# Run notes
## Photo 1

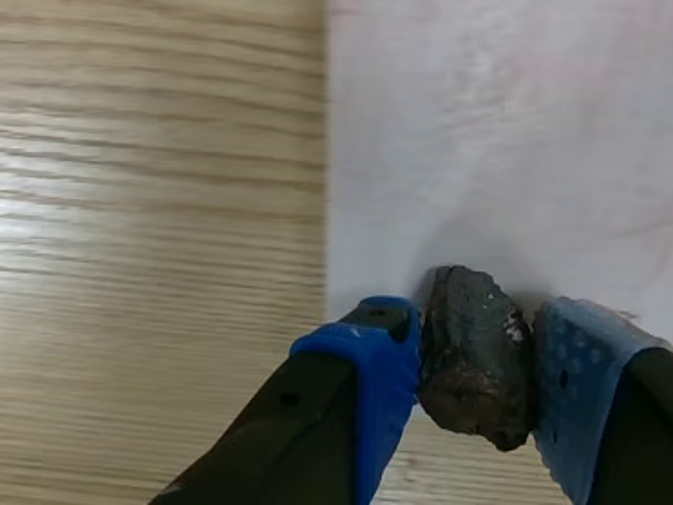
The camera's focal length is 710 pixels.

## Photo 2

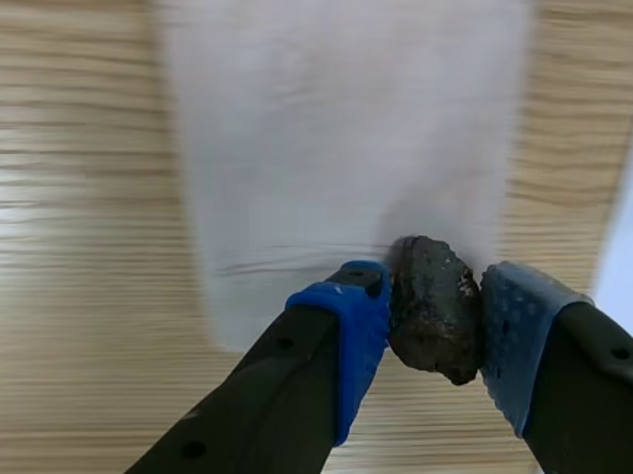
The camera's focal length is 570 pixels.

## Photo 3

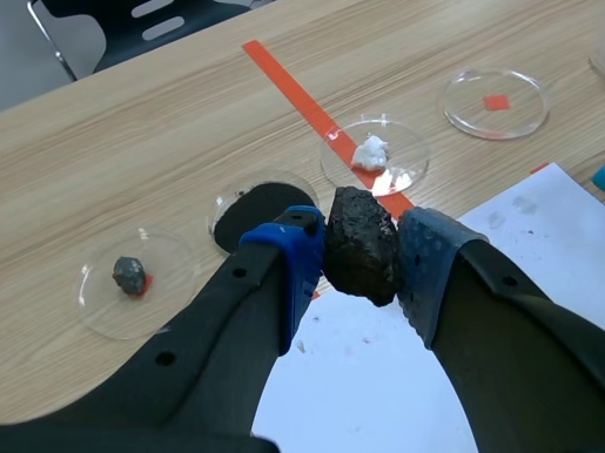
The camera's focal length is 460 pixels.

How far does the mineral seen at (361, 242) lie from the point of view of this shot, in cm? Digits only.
12.7
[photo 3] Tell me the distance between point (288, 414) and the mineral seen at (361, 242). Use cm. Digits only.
17.9
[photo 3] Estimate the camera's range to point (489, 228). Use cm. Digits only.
33.0
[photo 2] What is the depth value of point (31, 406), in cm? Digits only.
15.2
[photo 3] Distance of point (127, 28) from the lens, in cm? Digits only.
99.1
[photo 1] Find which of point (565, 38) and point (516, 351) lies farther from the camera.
point (516, 351)
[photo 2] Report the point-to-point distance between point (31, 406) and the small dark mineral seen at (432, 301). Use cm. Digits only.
10.7
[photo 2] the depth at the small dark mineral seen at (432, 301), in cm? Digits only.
12.6
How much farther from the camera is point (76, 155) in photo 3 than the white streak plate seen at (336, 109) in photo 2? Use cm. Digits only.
31.4
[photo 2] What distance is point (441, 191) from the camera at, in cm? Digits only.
11.7
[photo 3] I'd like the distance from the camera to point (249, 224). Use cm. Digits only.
35.0
